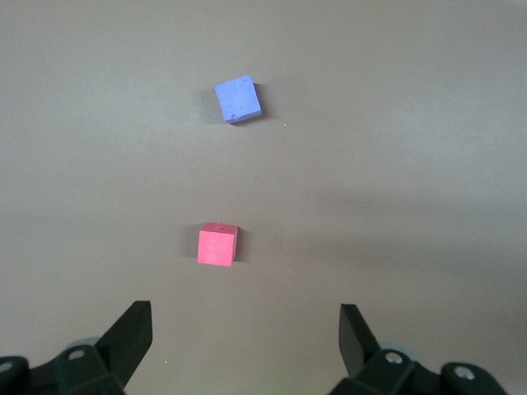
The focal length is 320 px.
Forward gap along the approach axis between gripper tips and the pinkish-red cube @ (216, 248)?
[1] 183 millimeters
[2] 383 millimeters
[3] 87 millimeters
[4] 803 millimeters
2

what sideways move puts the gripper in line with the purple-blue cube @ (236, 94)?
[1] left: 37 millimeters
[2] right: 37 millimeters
1

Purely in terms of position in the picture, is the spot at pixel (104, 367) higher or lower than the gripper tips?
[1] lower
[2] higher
1

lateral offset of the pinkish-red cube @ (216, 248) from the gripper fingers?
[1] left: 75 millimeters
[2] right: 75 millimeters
1

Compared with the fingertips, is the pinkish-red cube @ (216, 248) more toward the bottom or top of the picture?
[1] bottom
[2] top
2

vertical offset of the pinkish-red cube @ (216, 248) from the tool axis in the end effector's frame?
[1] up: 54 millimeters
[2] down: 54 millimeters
2

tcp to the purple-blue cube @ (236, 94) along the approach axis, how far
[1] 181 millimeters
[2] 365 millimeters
2

